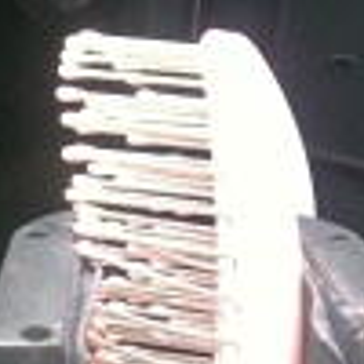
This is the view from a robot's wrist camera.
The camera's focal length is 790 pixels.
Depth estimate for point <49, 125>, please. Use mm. Approximately 1372 mm
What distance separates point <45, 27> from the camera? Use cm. Approximately 132.4 cm
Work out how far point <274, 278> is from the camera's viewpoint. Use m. Approximately 0.091 m
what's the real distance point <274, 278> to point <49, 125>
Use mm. Approximately 1309 mm
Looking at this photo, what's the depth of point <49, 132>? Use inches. Approximately 54.2 in
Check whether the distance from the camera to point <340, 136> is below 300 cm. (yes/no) Yes
